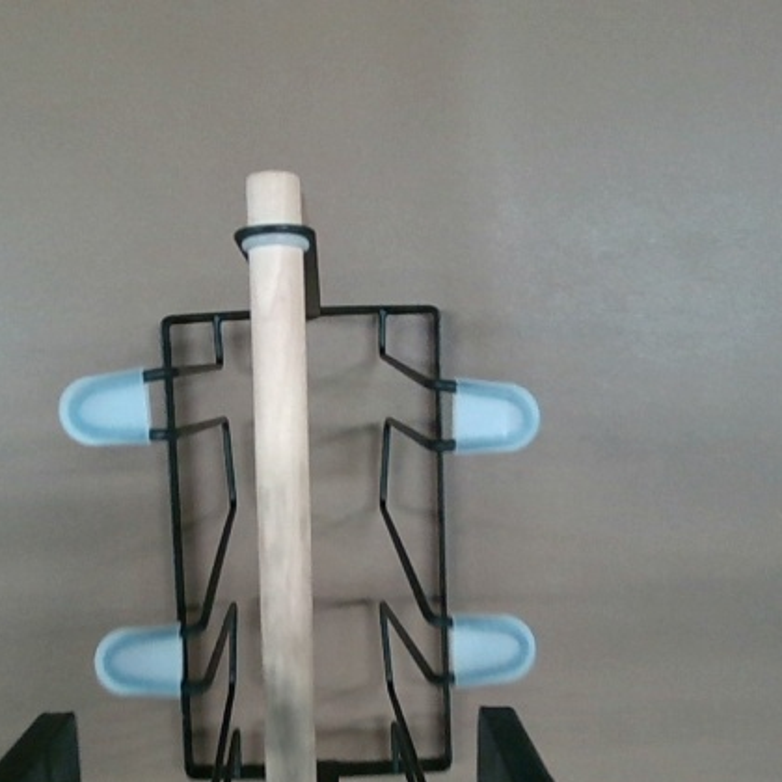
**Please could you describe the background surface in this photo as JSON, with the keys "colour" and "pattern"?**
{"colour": "greyish brown", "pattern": "plain"}

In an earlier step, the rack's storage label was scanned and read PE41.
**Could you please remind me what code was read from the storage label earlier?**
The storage label read PE41.

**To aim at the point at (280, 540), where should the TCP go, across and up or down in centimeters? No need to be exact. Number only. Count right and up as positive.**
(+0, +4)

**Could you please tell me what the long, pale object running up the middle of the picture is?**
It is a round wooden rod.

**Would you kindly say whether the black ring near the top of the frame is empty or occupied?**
Occupied

